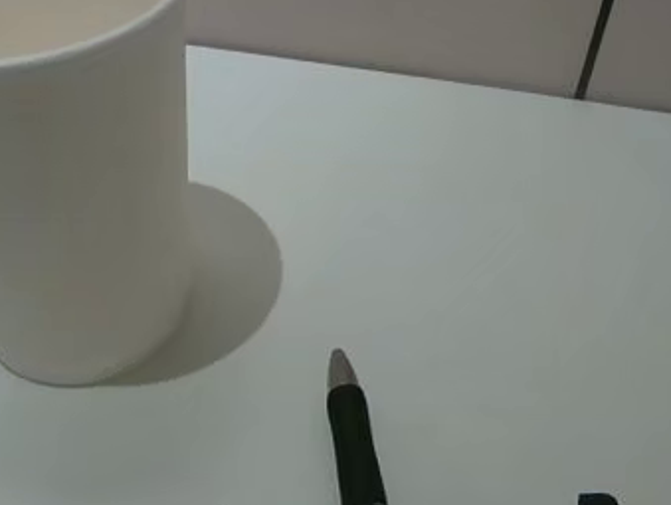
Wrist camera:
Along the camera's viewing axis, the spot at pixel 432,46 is thirteen inches out.
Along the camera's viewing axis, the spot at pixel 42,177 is seven inches out.
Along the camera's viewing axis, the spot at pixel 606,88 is thirteen inches out.
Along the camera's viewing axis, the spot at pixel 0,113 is seven inches out.
